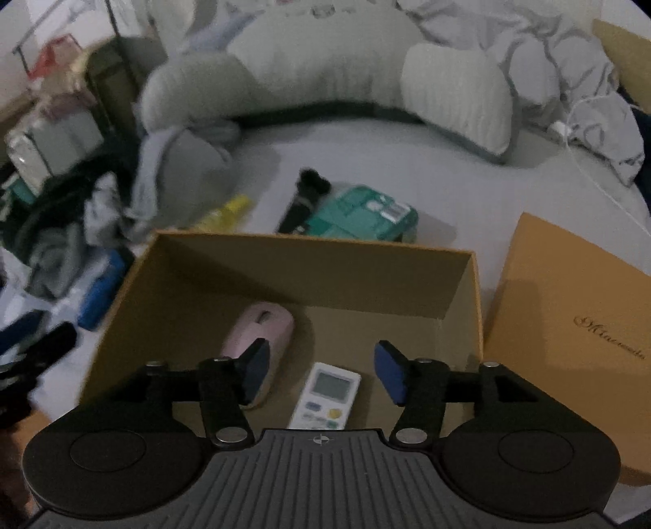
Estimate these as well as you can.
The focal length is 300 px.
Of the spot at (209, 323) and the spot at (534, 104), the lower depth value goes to the spot at (209, 323).
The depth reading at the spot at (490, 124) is 15.9 in.
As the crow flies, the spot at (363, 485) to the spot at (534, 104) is 30.2 in.
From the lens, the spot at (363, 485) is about 1.7 in away.
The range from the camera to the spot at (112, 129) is 43.5 in.
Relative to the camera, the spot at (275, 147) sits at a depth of 22.3 in.
